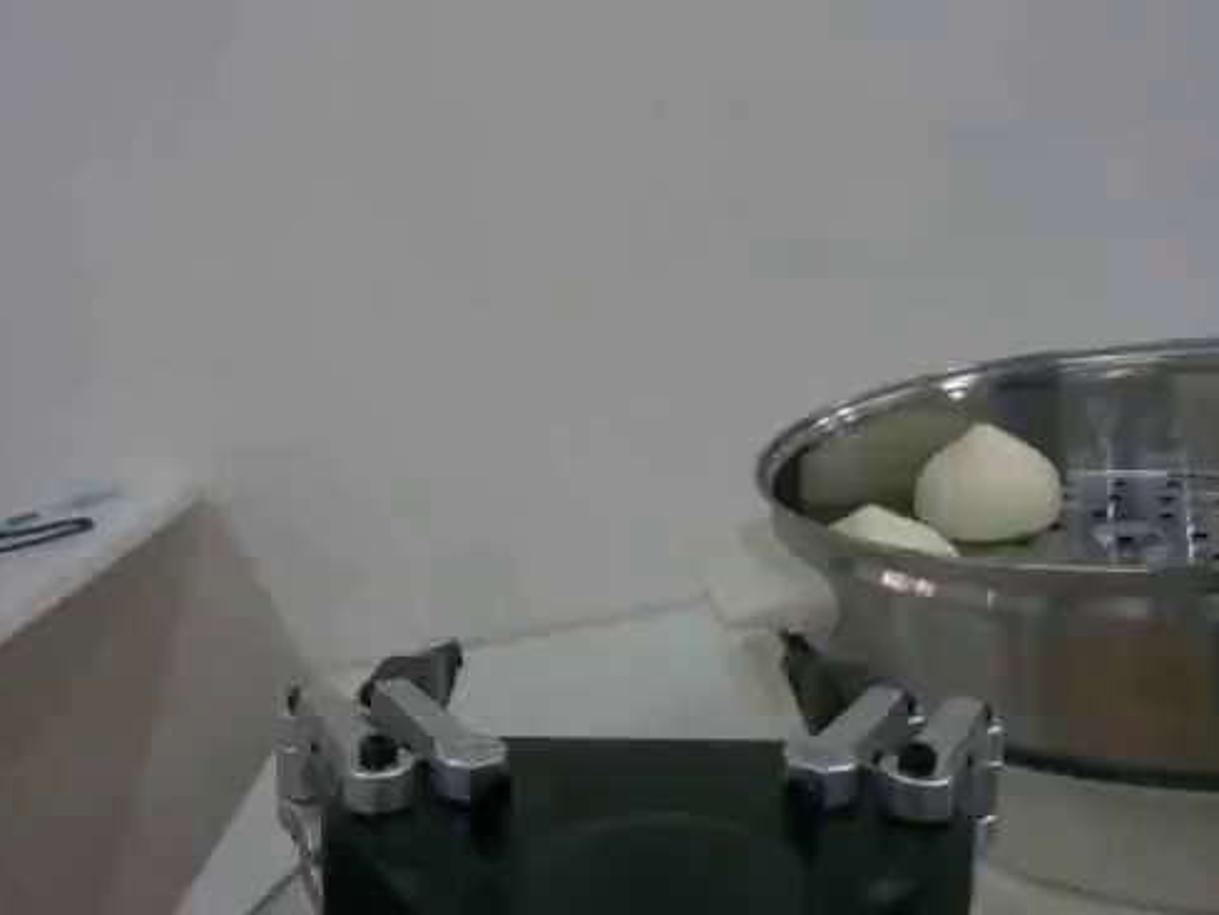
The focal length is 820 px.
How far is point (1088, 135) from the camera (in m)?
0.652
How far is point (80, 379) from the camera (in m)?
0.747
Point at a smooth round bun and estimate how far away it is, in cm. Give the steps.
Position in the image: (983, 483)
Endpoints: (966, 540), (1017, 437)
Size in the image = √((1017 − 966)² + (540 − 437)²) = 115 px
Real size ≈ 6.2 cm
Depth = focal length × real size / size in the image = 820 × 6.2 / 115 = 44.2 cm
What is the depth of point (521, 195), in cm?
68.5
